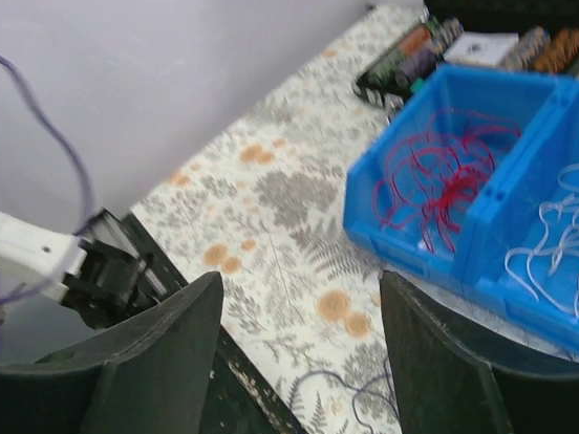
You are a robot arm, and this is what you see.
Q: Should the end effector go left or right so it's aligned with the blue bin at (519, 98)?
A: Right.
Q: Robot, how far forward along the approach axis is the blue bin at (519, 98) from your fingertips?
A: 32.9 centimetres.
